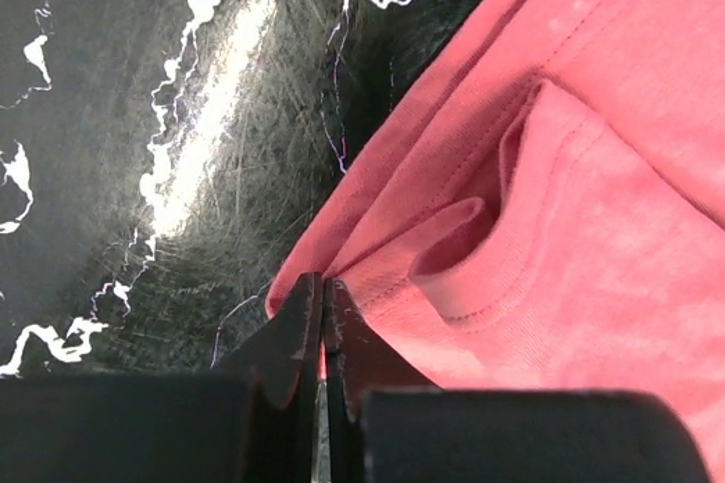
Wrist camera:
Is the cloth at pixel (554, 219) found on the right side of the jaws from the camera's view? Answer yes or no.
yes
